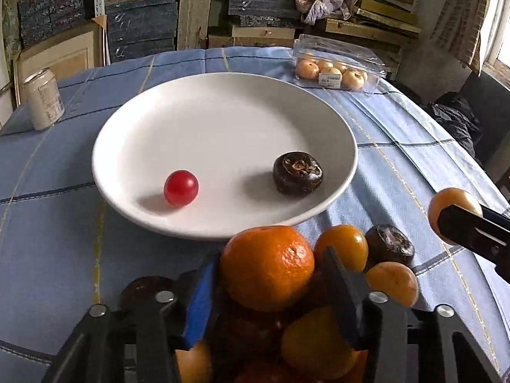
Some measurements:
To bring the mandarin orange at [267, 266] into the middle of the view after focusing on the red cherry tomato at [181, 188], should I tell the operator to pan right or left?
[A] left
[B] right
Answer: B
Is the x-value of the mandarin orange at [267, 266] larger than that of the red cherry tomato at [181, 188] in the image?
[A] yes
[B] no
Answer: A
